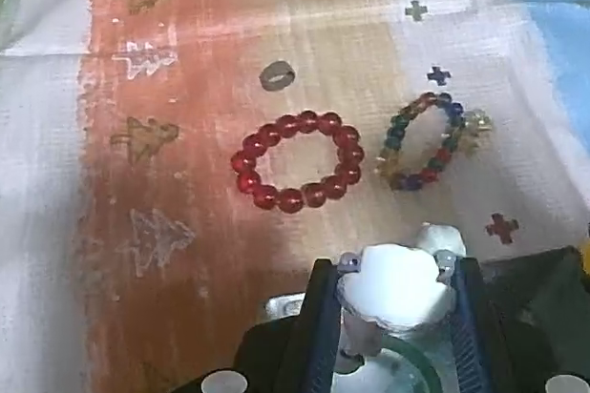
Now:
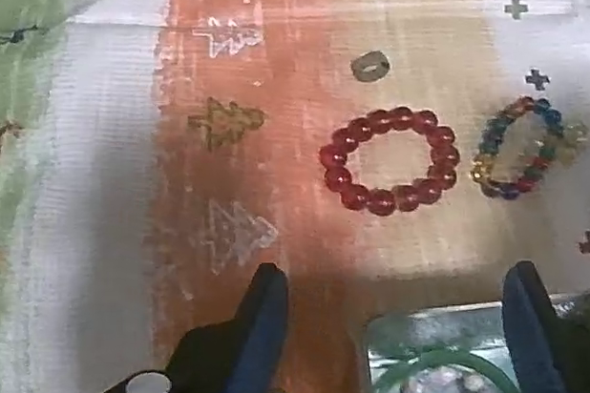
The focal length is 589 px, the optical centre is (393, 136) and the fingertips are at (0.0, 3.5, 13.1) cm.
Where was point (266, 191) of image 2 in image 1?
[183, 198]
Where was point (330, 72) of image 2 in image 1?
[241, 85]
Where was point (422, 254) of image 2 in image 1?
[332, 246]
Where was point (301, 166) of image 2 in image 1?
[215, 173]
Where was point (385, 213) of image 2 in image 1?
[294, 210]
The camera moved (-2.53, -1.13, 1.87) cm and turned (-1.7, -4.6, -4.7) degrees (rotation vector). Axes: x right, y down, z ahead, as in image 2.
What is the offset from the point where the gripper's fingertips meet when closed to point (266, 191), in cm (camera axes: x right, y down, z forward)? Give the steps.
Match in image 1: (183, 198)
Lens distortion: too large to triangulate
Depth ≈ 28.5 cm
Right of the camera ≈ -6.3 cm
Down from the camera ≈ 2.7 cm
From the fingertips = (right, down, depth) - fingertips = (-6.3, 2.7, 28.5) - (0.0, 3.5, 13.1) = (-6.3, -0.8, 15.4) cm
Between the fingers? no
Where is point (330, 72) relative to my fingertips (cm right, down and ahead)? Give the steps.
Match in image 1: (241, 85)
Lens distortion: too large to triangulate
Depth ≈ 33.8 cm
Right of the camera = (x - centre x) × depth / focal length = (330 - 393) × 33.8 / 589 = -3.6 cm
Down from the camera = (y - centre y) × depth / focal length = (72 - 136) × 33.8 / 589 = -3.7 cm
From the fingertips = (right, down, depth) - fingertips = (-3.6, -3.7, 33.8) - (0.0, 3.5, 13.1) = (-3.6, -7.2, 20.7) cm
Between the fingers? no
